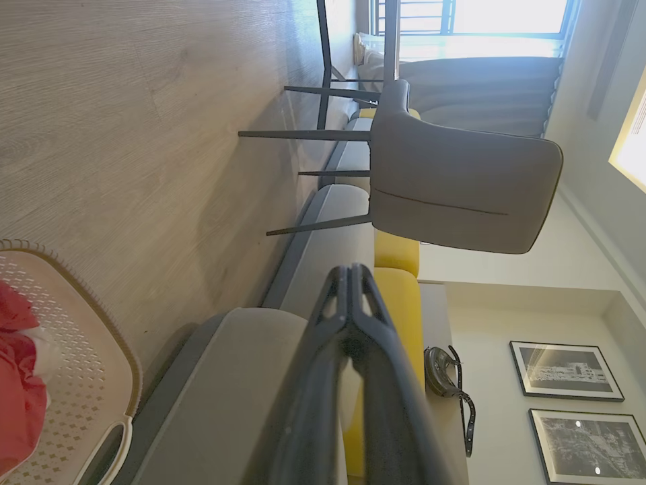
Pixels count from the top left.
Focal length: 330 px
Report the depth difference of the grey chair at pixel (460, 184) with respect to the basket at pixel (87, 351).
470mm
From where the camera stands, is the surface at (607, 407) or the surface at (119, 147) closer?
the surface at (119, 147)
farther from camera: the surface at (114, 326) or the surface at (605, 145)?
the surface at (605, 145)
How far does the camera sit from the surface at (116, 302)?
627mm
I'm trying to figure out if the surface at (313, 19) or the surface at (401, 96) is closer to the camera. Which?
the surface at (401, 96)
